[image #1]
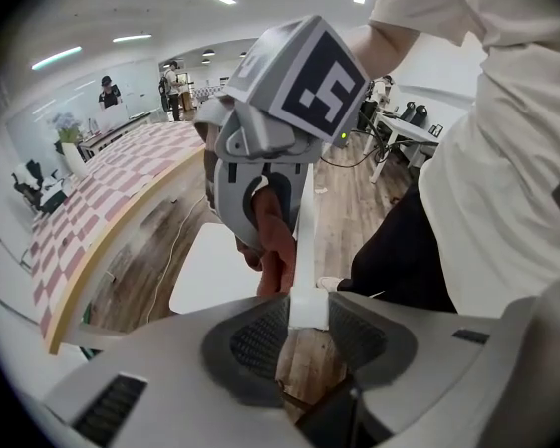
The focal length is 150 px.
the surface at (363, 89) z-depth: 7 centimetres
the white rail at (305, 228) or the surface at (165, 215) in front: the white rail at (305, 228)
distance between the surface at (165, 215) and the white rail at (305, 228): 157 centimetres
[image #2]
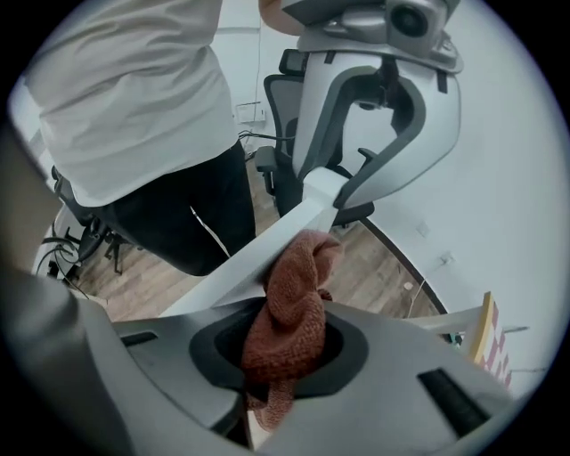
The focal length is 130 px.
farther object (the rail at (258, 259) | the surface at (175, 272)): the surface at (175, 272)
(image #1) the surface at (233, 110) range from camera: 8 centimetres
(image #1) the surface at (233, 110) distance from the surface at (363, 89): 9 centimetres
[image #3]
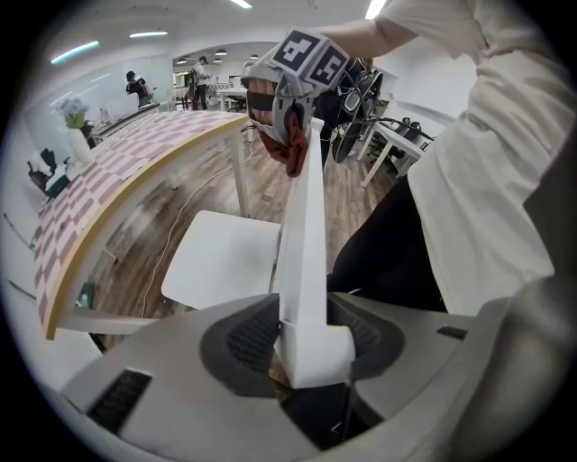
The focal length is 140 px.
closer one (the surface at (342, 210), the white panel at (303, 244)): the white panel at (303, 244)
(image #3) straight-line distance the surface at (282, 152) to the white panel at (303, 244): 23 centimetres
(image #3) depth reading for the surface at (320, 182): 14 centimetres
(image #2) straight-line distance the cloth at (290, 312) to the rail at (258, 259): 4 centimetres
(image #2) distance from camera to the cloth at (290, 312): 8 centimetres
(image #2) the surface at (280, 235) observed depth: 9 centimetres
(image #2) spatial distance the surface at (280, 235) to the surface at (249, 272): 3 centimetres
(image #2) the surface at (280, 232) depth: 9 centimetres
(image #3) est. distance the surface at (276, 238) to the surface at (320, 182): 44 centimetres
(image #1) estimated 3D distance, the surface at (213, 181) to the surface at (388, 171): 245 centimetres
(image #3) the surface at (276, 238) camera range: 56 centimetres
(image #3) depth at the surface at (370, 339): 5 centimetres
